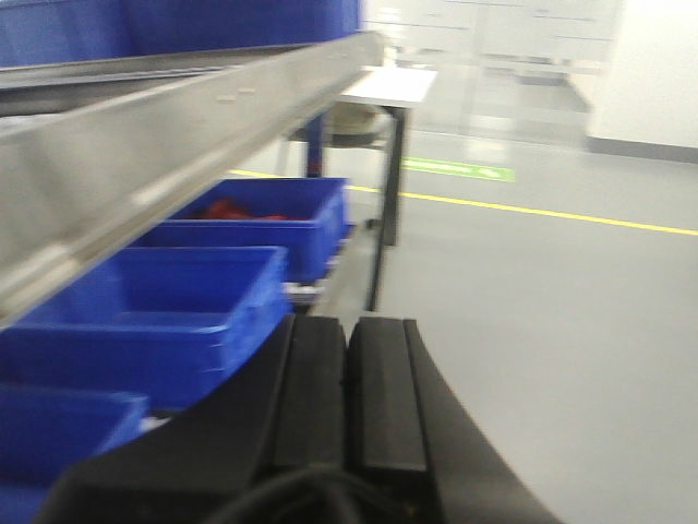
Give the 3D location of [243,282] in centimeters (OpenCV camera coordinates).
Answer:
(-19.6, 9.1, 113.4)

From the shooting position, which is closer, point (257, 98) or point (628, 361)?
point (257, 98)

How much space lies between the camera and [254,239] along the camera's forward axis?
4.059 feet

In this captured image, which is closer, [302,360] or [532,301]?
[302,360]

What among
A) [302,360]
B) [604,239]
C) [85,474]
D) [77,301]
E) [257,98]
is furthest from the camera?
[604,239]

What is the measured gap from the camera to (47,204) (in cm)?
35.3

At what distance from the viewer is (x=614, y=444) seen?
1.347 metres

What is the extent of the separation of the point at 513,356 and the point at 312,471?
5.613ft

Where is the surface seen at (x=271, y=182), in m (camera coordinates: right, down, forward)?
(-0.185, -0.157, 1.514)

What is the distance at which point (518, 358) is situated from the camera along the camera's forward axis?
165.3 centimetres

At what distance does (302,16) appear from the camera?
3.477 ft

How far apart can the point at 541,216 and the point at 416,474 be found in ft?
9.438

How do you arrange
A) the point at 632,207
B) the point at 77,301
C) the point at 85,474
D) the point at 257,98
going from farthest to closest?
the point at 632,207 → the point at 77,301 → the point at 257,98 → the point at 85,474

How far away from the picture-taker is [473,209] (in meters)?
2.825

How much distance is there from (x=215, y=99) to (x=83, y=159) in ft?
0.687

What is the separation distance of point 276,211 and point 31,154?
1190 millimetres

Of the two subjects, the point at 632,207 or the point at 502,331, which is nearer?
the point at 502,331

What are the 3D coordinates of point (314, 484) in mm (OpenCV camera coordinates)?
(-3, 30, 66)

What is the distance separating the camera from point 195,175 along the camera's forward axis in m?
0.528

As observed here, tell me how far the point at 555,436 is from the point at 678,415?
1.232ft

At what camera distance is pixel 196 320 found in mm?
1170

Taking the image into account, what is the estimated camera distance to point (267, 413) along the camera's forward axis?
0.082m
